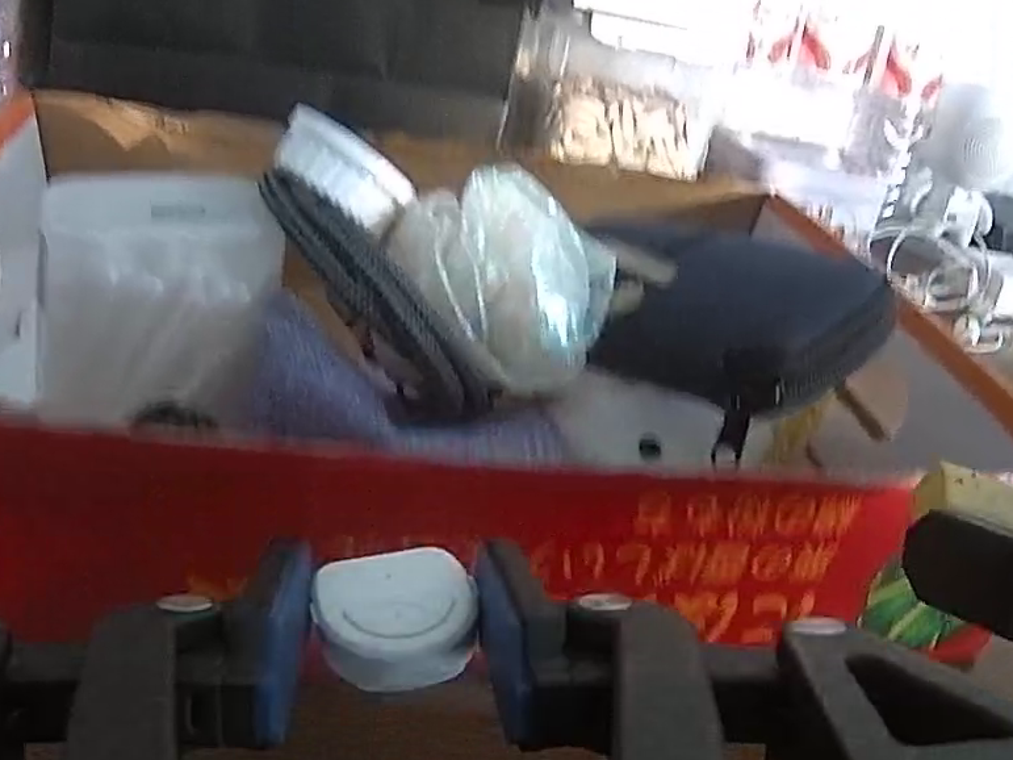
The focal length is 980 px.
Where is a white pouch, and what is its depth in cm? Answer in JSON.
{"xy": [155, 299], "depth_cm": 24.6}
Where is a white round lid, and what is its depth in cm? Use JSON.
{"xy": [342, 163], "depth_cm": 25.7}
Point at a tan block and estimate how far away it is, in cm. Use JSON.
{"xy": [972, 492], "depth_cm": 16.7}
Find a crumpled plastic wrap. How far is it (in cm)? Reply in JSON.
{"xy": [517, 266], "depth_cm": 25.3}
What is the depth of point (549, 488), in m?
0.19
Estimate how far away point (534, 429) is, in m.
0.27
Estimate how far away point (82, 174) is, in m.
0.38
